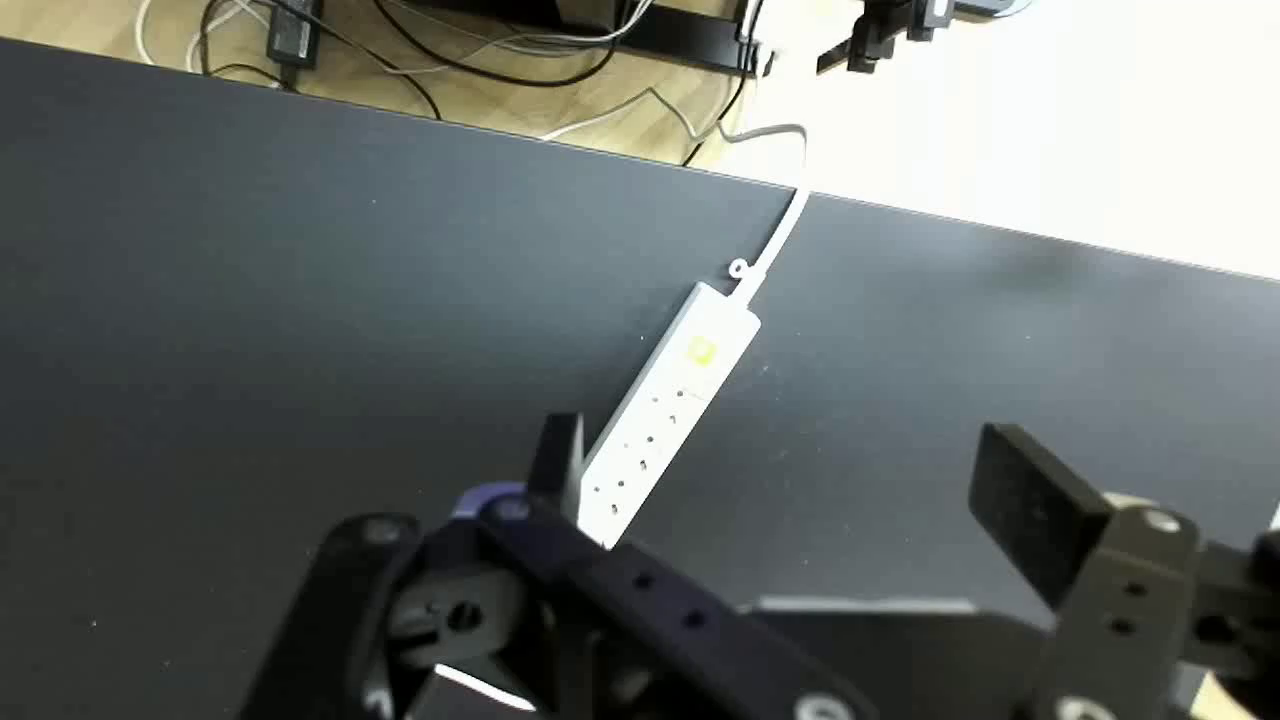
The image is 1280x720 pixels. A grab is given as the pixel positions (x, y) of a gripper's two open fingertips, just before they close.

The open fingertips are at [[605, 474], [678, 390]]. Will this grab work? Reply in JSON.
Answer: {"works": false, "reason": "too_narrow"}

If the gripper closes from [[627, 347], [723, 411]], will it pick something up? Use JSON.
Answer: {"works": true}

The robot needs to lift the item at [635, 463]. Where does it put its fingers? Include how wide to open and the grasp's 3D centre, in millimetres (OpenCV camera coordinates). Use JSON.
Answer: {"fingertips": [[617, 384], [698, 430]], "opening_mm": 73, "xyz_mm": [11, 34, 562]}

